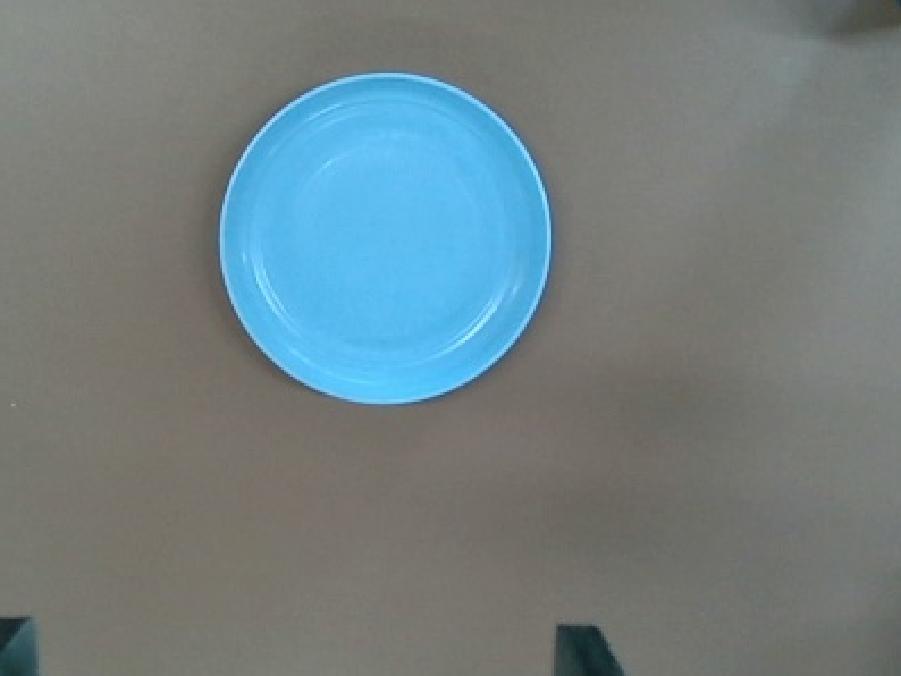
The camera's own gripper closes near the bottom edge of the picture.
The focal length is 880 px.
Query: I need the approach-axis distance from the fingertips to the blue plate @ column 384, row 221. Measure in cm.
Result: About 38.9 cm.
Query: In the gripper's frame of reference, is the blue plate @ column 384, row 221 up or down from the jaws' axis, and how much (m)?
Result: 0.080 m up.
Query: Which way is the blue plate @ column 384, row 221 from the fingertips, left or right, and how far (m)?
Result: 0.028 m right.
